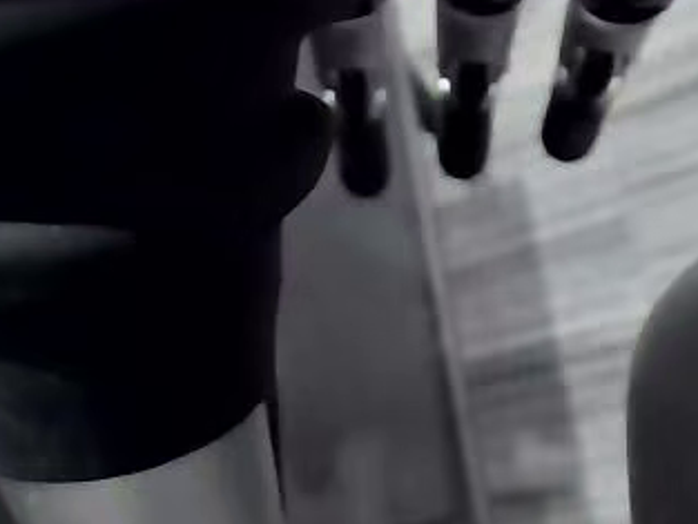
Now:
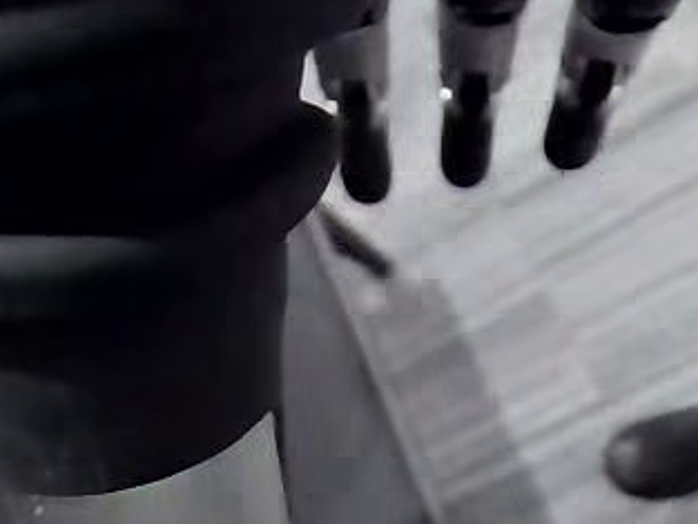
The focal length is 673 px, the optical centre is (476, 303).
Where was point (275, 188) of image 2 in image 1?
on the gripper
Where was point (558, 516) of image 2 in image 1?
[586, 433]
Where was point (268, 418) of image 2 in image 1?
on the gripper
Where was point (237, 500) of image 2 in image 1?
on the gripper
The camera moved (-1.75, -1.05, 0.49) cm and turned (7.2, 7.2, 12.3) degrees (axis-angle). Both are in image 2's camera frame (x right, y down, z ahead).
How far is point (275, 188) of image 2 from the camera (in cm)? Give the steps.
In image 1: it moves with the camera, so can't triangulate
Estimated depth ≈ 5.9 cm
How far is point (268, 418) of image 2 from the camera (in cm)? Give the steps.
In image 1: it moves with the camera, so can't triangulate
Estimated depth ≈ 7.3 cm
